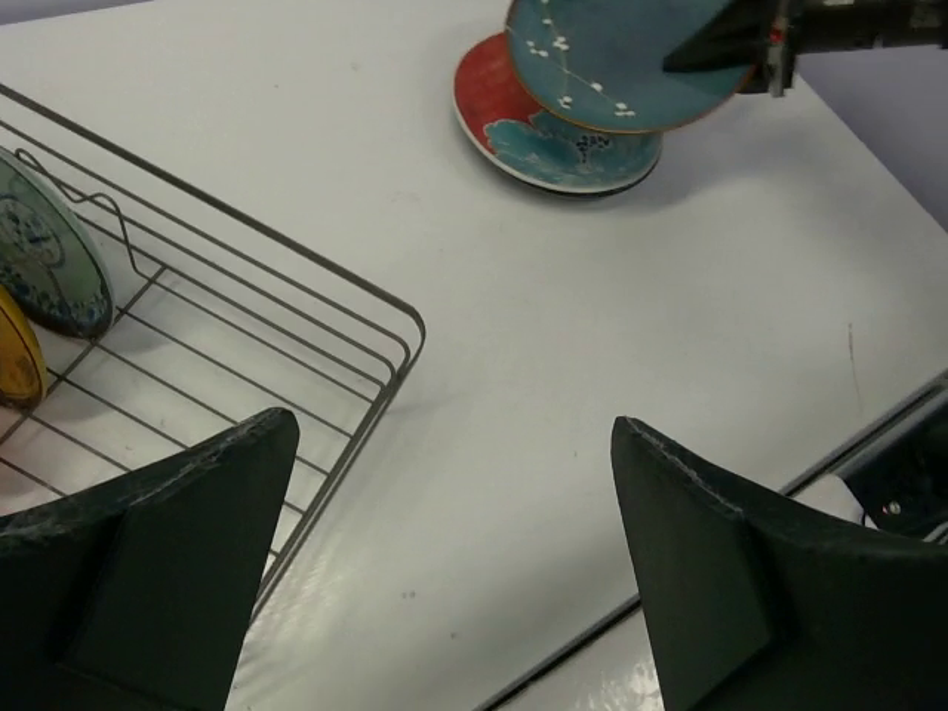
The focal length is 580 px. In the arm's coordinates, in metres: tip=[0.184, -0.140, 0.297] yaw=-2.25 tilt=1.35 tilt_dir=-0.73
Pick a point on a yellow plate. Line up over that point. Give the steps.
Yellow plate: pixel (21, 356)
Going straight down, the gripper lands at: (382, 566)
Error right in the picture: about -0.232 m
Error up in the picture: about 0.106 m
Picture right, in the arm's axes = (cos(yaw), sin(yaw)) = (cos(-2.25), sin(-2.25)) = (-0.628, -0.778)
Picture up, in the arm's axes = (-sin(yaw), cos(yaw)) = (0.778, -0.628)
Move = error right * picture right + error up * picture up = -0.232 * (-0.628, -0.778) + 0.106 * (0.778, -0.628) = (0.228, 0.114) m
New position = tip + move = (0.184, -0.140) + (0.228, 0.114) = (0.412, -0.026) m
Distance to move = sqrt(0.228^2 + 0.114^2) = 0.255 m
Already lined up (within 0.02 m)? 0.255 >= 0.02, so no
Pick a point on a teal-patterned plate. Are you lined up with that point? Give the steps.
Teal-patterned plate: pixel (54, 274)
Going straight down, the gripper lands at: (382, 566)
Error right in the picture: about -0.226 m
Error up in the picture: about 0.161 m
Picture right, in the arm's axes = (cos(yaw), sin(yaw)) = (cos(-2.25), sin(-2.25)) = (-0.628, -0.778)
Picture up, in the arm's axes = (-sin(yaw), cos(yaw)) = (0.778, -0.628)
Move = error right * picture right + error up * picture up = -0.226 * (-0.628, -0.778) + 0.161 * (0.778, -0.628) = (0.267, 0.075) m
New position = tip + move = (0.184, -0.140) + (0.267, 0.075) = (0.451, -0.065) m
Distance to move = sqrt(0.267^2 + 0.075^2) = 0.277 m
Lined up (within 0.02 m)? 0.277 >= 0.02, so no
